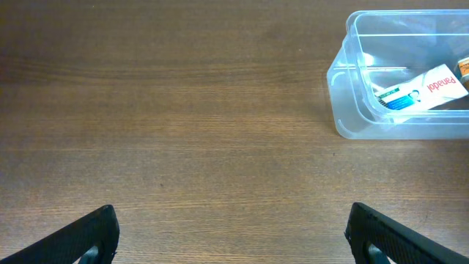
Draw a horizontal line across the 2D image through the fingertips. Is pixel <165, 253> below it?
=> yes
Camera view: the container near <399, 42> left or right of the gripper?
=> right
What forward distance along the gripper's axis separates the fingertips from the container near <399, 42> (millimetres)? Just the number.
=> 262
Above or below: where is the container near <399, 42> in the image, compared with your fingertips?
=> above
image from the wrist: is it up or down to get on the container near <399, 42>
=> up
